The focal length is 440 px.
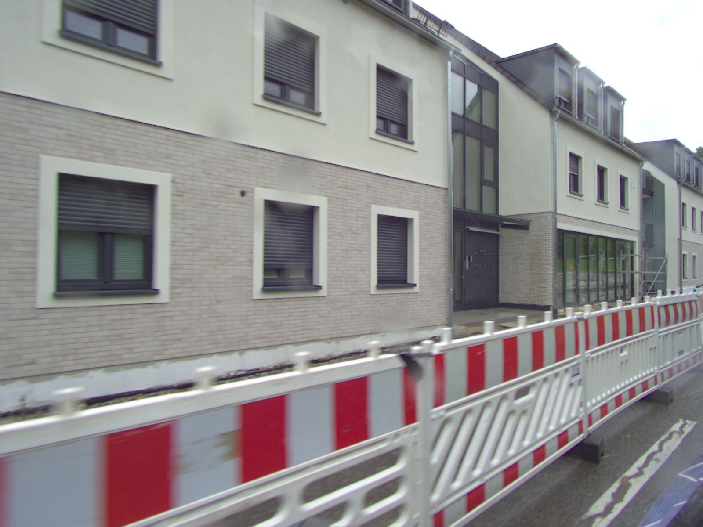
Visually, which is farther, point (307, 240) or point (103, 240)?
point (307, 240)

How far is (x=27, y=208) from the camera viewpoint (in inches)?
184

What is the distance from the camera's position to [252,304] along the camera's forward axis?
6.51 m

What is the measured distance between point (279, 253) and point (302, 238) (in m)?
0.55

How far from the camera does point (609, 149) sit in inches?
664

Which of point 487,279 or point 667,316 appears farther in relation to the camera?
point 487,279

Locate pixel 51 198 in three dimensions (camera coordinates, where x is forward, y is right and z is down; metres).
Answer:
(4.82, -3.38, -0.70)

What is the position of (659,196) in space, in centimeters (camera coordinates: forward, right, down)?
(2514, 1749, -370)

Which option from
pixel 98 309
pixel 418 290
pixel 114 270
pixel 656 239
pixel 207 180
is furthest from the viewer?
pixel 656 239

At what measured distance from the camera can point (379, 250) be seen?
28.4 feet

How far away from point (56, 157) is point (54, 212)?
0.61m

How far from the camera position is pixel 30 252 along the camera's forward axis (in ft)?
15.4

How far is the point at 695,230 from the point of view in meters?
26.2

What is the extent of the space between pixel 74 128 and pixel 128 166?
0.68 metres

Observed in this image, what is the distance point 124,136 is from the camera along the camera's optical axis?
5355 millimetres

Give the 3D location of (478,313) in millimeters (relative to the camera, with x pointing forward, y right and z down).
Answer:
(11866, 3420, 1310)

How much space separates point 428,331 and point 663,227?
22694 millimetres

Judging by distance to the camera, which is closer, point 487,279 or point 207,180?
point 207,180

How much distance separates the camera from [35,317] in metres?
4.72

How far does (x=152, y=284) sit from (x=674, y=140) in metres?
29.4

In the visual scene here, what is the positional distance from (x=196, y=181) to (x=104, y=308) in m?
1.97

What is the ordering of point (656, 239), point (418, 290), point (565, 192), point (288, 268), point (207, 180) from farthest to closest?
point (656, 239) > point (565, 192) > point (418, 290) > point (288, 268) > point (207, 180)

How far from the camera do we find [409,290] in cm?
896
